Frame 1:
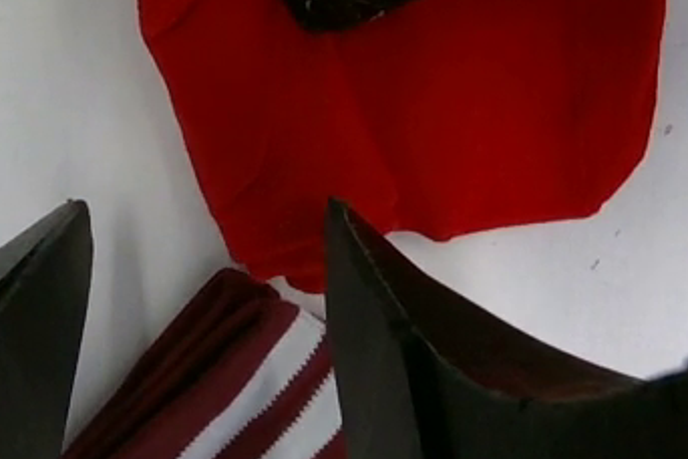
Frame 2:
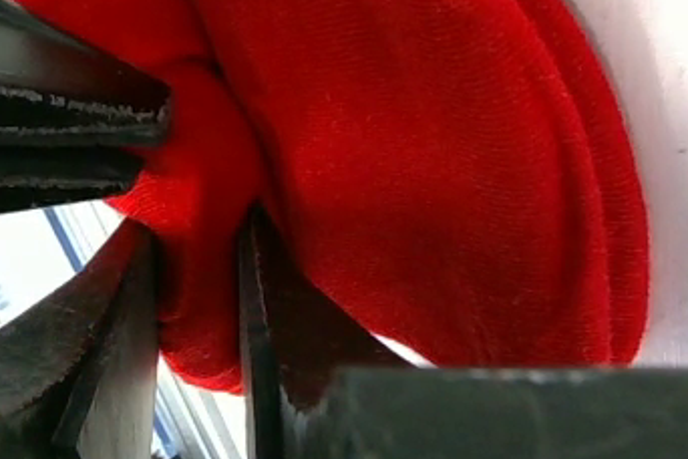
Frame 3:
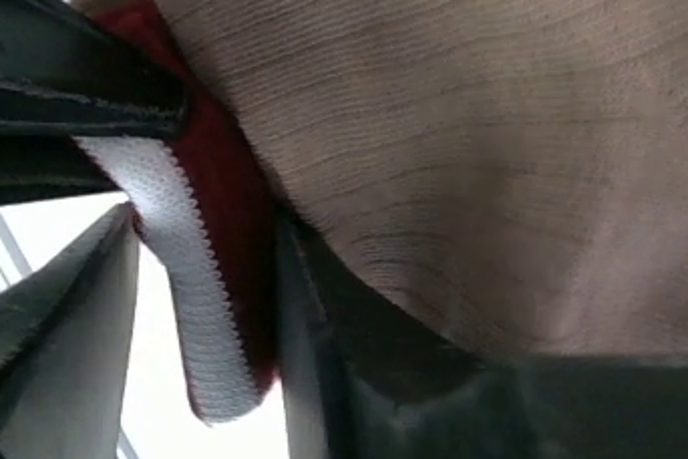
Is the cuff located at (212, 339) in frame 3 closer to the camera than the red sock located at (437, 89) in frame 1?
yes
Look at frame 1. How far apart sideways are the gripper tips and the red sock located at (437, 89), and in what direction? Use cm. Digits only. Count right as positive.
5.1
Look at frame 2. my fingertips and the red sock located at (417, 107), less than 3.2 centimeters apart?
no
